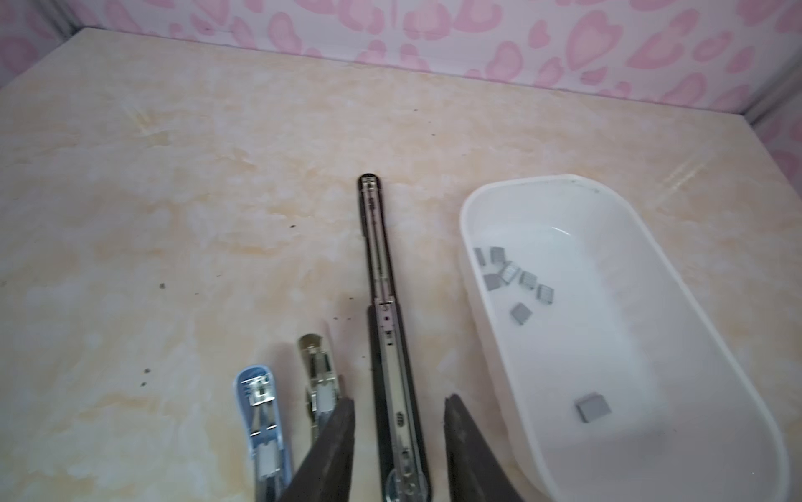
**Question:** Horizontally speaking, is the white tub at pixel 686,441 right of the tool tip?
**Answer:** yes

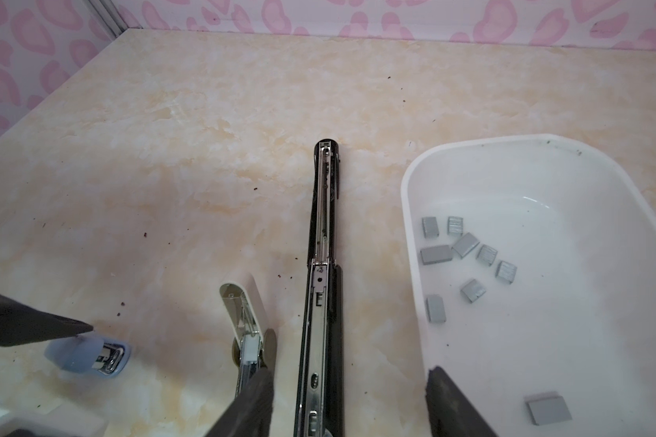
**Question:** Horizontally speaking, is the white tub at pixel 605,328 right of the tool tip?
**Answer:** yes

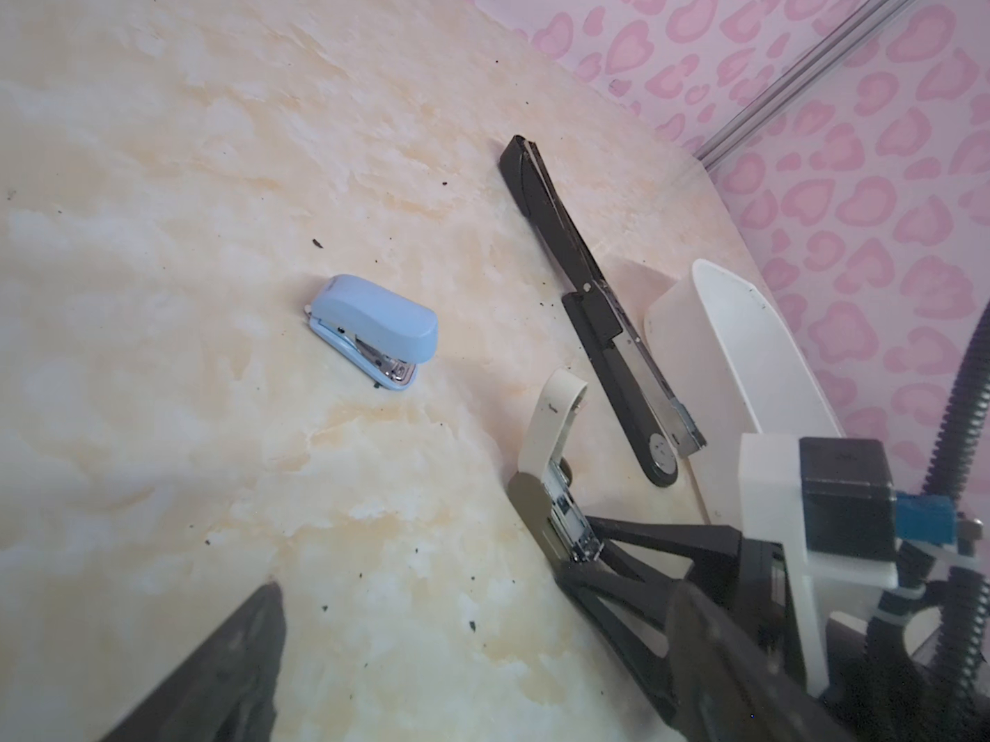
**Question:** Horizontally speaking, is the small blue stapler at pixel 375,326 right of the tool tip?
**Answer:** no

